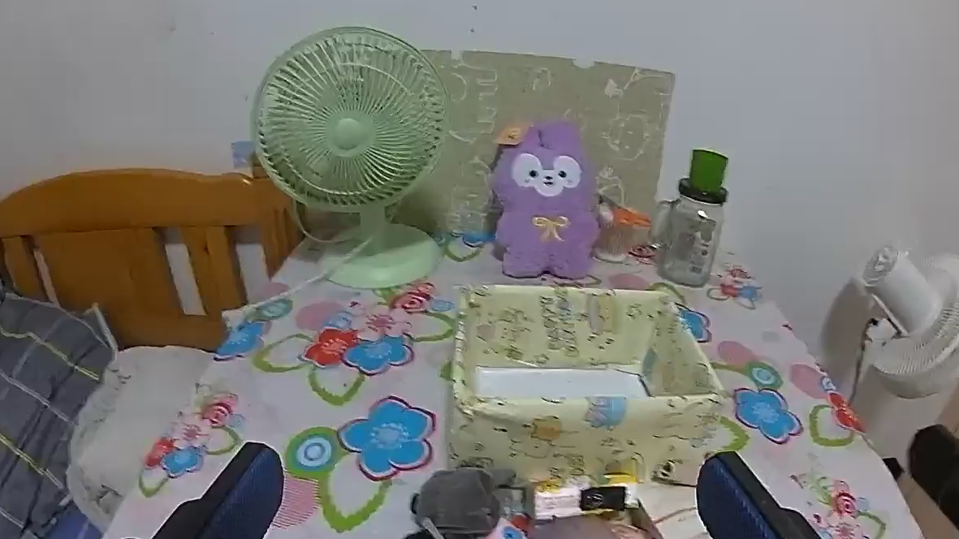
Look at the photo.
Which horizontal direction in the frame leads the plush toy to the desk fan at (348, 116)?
Left.

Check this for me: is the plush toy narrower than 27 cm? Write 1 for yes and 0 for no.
1

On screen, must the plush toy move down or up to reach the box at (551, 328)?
Down.

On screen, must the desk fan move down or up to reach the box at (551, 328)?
Down.

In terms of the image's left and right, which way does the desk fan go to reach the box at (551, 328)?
Right.

